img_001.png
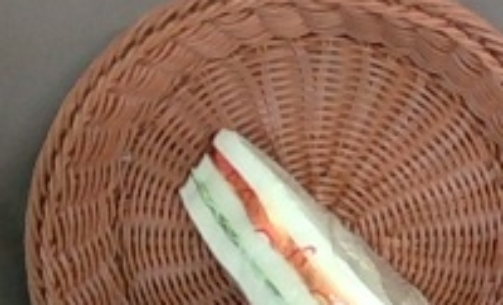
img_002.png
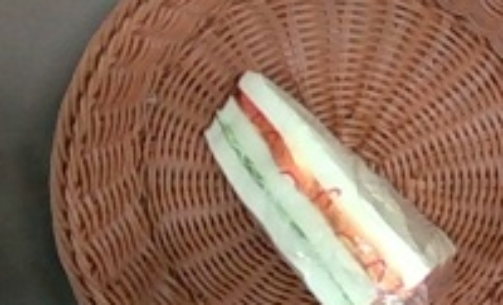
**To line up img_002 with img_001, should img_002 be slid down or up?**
Down.

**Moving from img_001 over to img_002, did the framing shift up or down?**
Down.

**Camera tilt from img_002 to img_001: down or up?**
Up.

